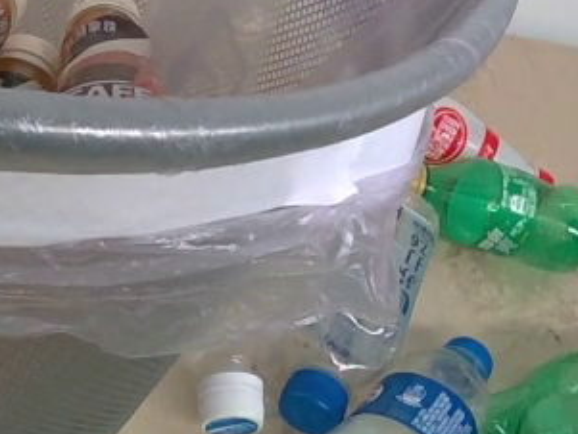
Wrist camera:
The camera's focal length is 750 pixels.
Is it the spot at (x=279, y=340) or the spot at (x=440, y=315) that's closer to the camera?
the spot at (x=279, y=340)
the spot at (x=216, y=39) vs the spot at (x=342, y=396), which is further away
the spot at (x=342, y=396)
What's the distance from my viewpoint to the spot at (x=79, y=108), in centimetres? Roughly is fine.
roughly 9 cm
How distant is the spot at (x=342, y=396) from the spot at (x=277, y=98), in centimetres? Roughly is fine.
roughly 29 cm
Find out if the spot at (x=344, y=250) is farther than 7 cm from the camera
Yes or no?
yes
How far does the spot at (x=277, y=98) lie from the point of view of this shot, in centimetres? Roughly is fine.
roughly 11 cm
